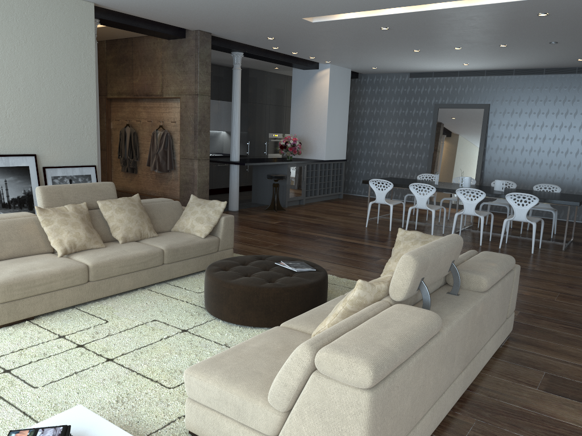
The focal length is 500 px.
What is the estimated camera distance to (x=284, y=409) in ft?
6.87

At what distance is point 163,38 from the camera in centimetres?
796

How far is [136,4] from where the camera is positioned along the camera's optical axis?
20.5 ft

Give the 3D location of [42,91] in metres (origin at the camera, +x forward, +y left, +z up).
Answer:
(5.88, 2.89, 1.47)

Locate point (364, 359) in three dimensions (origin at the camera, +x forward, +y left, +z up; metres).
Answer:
(1.89, -0.28, -0.53)

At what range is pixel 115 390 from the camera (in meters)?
2.88

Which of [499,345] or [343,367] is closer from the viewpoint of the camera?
[343,367]

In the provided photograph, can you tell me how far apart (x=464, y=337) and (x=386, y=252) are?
3.88m

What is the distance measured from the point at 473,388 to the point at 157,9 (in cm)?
574

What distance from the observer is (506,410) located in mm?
2891

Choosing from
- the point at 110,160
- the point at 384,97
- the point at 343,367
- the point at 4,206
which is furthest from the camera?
the point at 384,97

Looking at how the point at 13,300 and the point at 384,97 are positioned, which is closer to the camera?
the point at 13,300

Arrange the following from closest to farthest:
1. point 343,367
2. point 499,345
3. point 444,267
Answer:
point 343,367, point 444,267, point 499,345

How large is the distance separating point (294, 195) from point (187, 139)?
3041 mm

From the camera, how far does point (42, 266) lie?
13.1 ft

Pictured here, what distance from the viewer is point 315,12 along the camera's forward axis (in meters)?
6.23

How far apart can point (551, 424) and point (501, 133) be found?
896 cm

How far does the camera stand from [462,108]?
1106cm

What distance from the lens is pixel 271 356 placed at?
257cm

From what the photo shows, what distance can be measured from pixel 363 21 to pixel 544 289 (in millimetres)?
3979

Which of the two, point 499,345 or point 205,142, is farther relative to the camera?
point 205,142

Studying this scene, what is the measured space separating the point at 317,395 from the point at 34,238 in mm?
3339

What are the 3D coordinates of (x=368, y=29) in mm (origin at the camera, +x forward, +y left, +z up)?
(7139, -1091, 2669)
